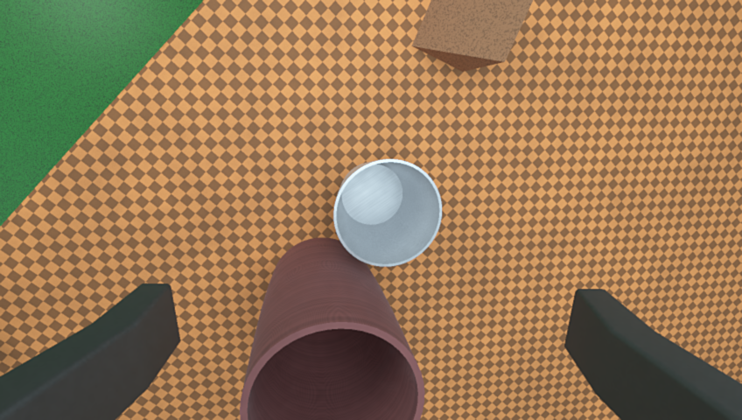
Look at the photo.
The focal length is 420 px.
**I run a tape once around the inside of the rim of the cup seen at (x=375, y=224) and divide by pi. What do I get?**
9.4 centimeters

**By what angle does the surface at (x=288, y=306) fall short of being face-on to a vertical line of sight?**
90 degrees

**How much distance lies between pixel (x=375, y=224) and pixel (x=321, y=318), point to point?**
20.7 centimeters

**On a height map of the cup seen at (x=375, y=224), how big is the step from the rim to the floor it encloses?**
9.0 centimeters

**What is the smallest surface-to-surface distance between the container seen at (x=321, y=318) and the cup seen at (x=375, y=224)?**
0.8 centimeters

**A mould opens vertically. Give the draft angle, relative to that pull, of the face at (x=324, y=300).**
0 degrees

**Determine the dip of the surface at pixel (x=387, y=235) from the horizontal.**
81 degrees

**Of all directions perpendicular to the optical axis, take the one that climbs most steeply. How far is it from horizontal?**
16 degrees

